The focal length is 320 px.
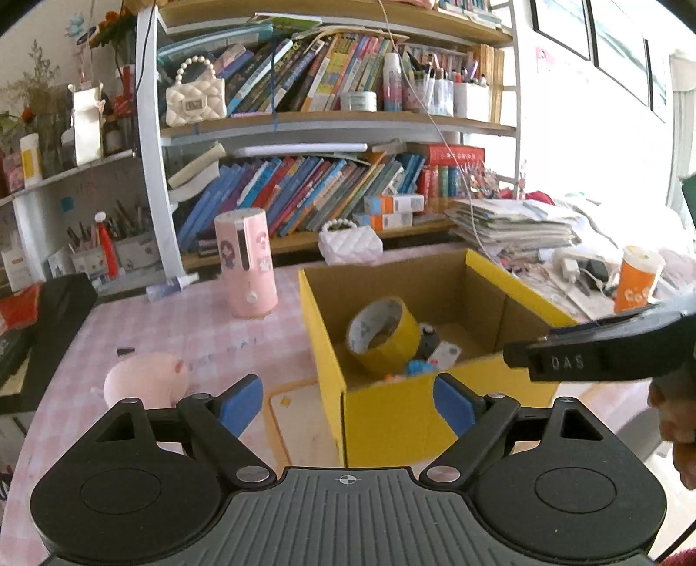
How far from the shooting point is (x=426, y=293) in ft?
1.42

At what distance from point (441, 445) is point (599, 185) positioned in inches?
75.34

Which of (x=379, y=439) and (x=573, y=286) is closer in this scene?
(x=379, y=439)

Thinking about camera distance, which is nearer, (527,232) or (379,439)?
(379,439)

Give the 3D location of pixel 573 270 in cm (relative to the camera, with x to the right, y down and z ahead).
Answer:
(45.6, -6.2, 54.9)

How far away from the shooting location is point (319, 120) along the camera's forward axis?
2.070ft

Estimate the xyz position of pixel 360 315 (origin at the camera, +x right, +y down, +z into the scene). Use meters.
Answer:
(0.013, 0.018, 0.403)

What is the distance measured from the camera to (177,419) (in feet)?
0.27

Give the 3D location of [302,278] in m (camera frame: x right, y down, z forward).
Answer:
(-0.053, -0.024, 0.360)

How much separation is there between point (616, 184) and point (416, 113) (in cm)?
173.8

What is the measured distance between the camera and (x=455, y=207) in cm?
77.0

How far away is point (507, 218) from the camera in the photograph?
618 mm

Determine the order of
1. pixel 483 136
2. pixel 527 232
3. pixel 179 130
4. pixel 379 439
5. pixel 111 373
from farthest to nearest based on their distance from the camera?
pixel 483 136 > pixel 527 232 > pixel 179 130 > pixel 111 373 > pixel 379 439

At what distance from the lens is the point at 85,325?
48.4 centimetres

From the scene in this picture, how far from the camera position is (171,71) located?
0.47m

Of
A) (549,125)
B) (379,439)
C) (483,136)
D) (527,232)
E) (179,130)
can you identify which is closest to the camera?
(379,439)

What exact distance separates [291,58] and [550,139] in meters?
1.21

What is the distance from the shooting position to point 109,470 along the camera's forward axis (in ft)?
0.16

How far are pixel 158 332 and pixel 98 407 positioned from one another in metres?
0.18

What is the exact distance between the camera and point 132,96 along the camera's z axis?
0.48 m

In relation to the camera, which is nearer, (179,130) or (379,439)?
(379,439)

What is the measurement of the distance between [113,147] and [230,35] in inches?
13.31

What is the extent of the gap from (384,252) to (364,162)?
0.22m
